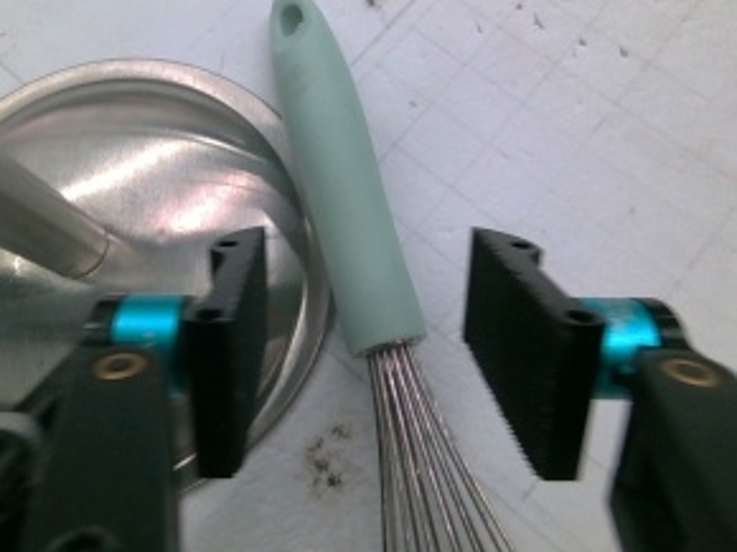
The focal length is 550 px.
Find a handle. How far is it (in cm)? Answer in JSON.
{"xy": [377, 301], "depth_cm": 15.1}
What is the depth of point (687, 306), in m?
0.163
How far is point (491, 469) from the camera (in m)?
0.154
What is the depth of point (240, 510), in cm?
15.5
